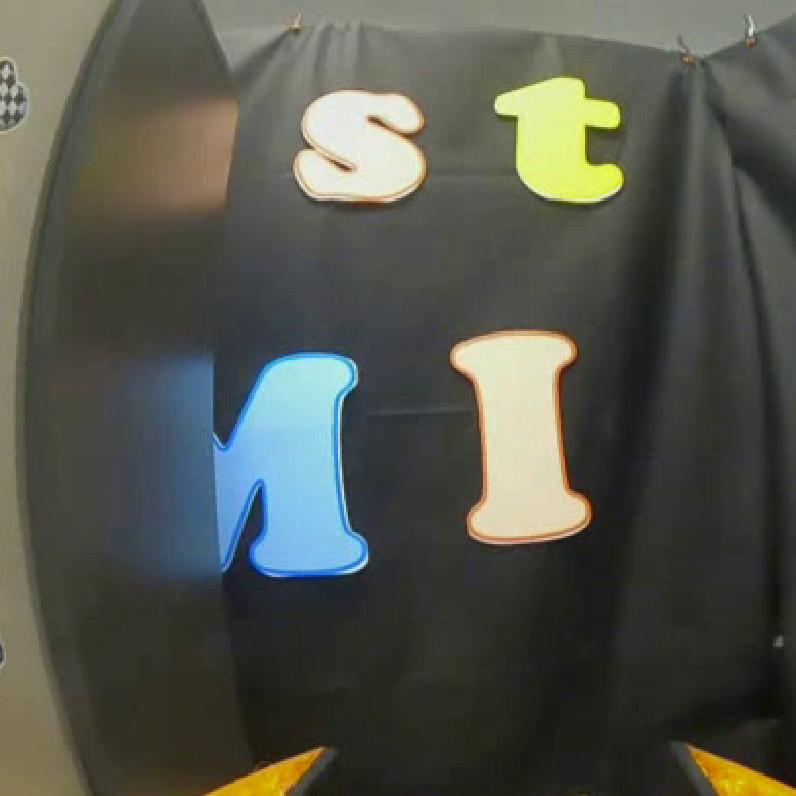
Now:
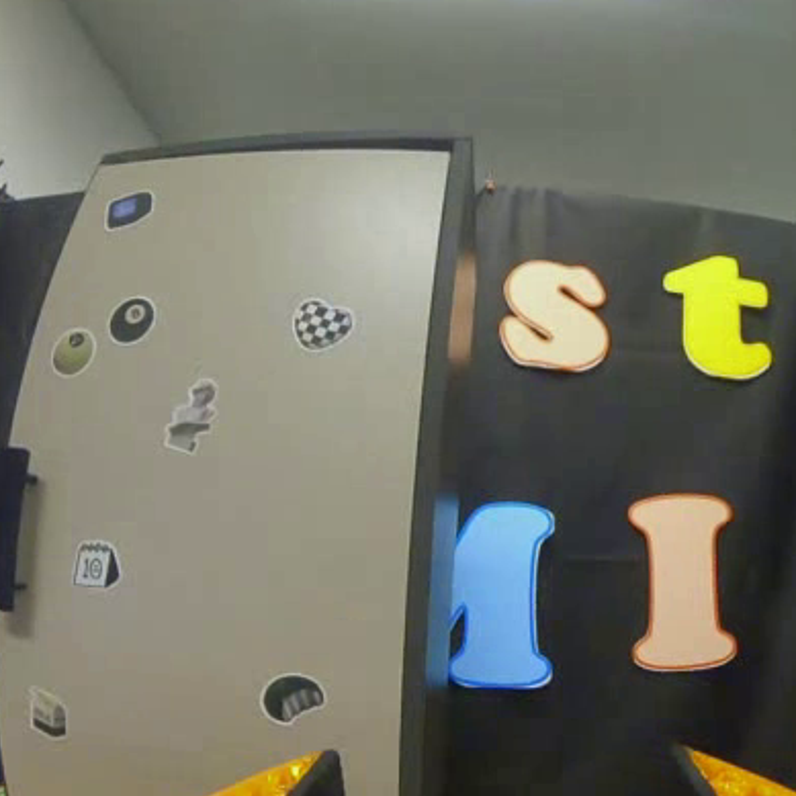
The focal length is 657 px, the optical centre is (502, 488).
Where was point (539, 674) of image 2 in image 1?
[353, 556]
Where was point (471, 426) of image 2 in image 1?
[241, 268]
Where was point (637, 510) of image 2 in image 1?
[460, 353]
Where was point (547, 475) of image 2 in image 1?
[348, 320]
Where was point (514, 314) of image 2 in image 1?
[311, 146]
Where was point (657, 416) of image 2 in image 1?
[484, 247]
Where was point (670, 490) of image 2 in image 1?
[500, 328]
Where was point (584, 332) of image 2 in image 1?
[395, 160]
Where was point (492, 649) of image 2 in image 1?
[295, 530]
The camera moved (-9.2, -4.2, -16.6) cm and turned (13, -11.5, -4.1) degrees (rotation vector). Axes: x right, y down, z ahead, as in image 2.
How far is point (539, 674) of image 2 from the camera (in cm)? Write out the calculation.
In image 1: (353, 556)
Lens distortion: too large to triangulate
Depth by eye ≈ 98.9 cm
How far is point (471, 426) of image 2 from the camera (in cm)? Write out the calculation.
In image 1: (241, 268)
Lens distortion: too large to triangulate
Depth by eye ≈ 108.9 cm
